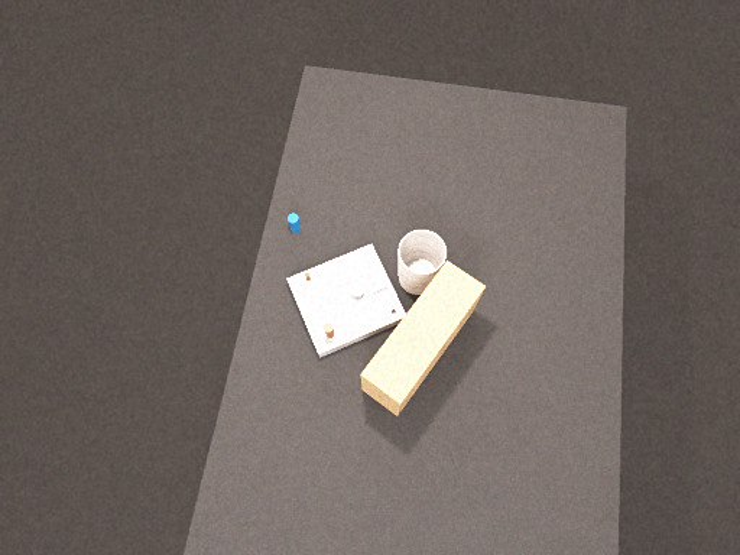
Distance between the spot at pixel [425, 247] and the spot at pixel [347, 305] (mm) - 156 mm
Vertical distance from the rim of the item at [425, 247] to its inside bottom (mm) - 101 mm
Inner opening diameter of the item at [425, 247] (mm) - 68 mm
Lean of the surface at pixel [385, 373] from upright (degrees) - 90 deg
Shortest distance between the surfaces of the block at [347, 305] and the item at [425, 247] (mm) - 16 mm
